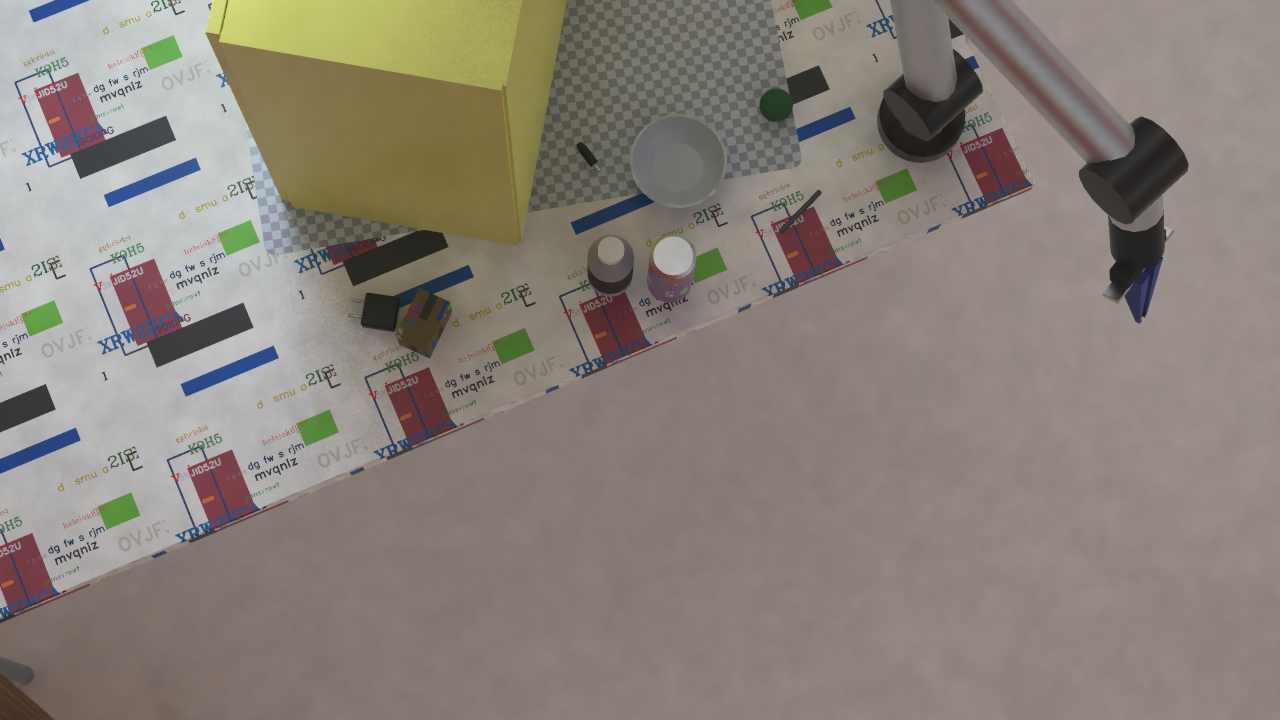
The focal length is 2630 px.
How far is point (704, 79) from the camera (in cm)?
314.2
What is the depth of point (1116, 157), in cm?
273.3
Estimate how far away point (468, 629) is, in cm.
379.9
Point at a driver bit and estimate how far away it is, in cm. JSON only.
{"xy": [800, 211], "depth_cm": 310.9}
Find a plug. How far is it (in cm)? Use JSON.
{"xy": [588, 156], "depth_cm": 311.0}
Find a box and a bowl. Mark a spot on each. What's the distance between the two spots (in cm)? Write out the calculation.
Box: pixel (424, 323), depth: about 301.9 cm
Bowl: pixel (678, 160), depth: about 311.8 cm
Gap in the image plane: about 35.2 cm
Depth gap = 311.8 - 301.9 = 9.9 cm
Straight-line distance = sqrt(gap in the image plane^2 + depth gap^2) = sqrt(35.2^2 + 9.9^2) = 36.6 cm
